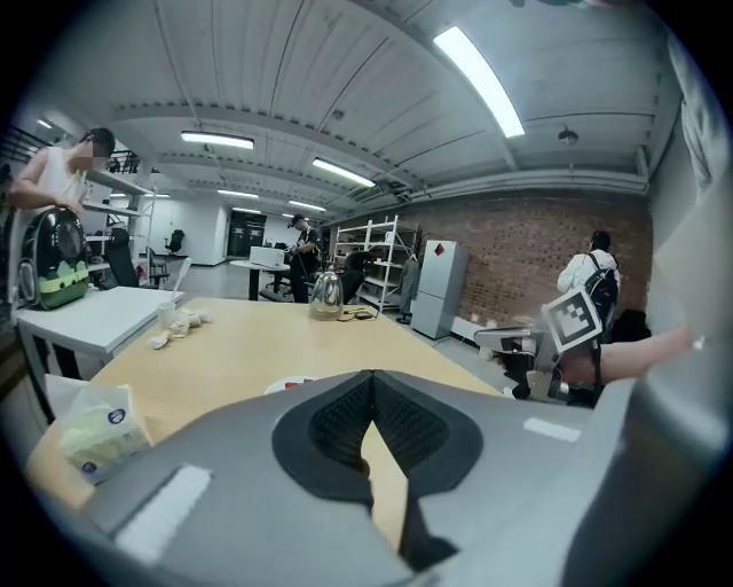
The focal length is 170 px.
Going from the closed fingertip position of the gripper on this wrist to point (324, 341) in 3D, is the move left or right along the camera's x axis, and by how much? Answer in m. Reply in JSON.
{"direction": "left", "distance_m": 0.160}

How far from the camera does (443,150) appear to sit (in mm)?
2041

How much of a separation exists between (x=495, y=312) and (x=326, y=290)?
2614 millimetres

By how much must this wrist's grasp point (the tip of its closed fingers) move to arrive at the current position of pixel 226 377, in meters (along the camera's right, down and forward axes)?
(-0.324, 0.144, 0.183)

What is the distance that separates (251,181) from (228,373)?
5.590m

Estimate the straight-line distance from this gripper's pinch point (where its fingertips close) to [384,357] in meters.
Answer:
0.453

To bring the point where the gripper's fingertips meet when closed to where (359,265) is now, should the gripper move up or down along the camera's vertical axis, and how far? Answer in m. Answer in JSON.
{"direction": "up", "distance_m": 0.211}

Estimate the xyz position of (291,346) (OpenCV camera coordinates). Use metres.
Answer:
(-0.238, 0.178, 0.489)

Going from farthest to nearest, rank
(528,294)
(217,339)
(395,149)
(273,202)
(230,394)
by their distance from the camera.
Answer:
(273,202), (395,149), (528,294), (217,339), (230,394)

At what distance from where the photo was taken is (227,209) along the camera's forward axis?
4.548 meters

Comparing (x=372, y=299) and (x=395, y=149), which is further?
(x=372, y=299)

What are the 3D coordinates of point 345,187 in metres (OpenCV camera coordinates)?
(-0.621, -2.644, 4.112)

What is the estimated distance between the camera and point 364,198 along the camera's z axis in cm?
403.0

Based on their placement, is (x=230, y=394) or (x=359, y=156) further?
(x=359, y=156)

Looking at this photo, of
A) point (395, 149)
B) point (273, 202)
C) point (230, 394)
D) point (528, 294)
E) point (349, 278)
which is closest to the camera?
point (230, 394)

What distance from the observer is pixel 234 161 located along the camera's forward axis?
8.797 ft

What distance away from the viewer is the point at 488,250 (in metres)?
2.363

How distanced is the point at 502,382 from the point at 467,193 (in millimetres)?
2842

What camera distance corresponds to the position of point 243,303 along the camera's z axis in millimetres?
735

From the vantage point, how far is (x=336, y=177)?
3572 mm

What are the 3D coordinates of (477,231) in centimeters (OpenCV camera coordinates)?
(177.8, -95.3, 250.7)

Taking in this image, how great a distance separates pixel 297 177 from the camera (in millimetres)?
3517

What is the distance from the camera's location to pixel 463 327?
2.646 meters

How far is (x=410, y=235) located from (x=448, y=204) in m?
1.042

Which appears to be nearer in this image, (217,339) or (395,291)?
(217,339)

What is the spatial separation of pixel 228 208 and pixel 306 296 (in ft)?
17.299

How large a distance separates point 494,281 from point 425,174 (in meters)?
2.302
